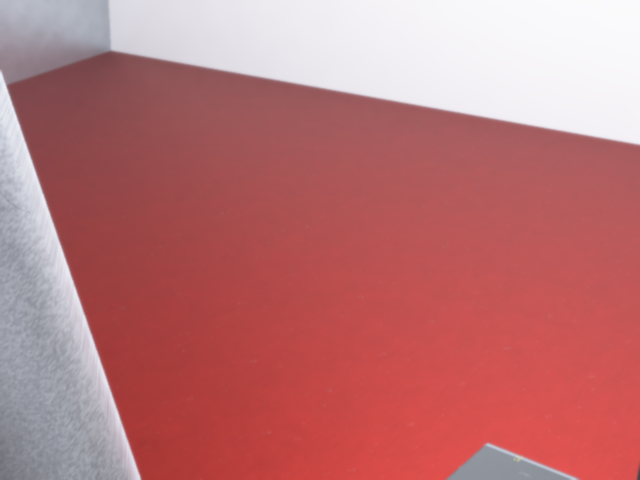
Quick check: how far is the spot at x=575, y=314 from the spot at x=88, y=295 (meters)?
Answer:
1.05
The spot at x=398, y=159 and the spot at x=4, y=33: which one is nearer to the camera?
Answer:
spot at x=398, y=159
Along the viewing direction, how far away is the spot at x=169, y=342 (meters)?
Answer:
2.36
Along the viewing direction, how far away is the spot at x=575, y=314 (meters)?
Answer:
2.52
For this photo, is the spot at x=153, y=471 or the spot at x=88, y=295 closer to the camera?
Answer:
spot at x=153, y=471
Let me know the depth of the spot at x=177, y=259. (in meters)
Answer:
2.73
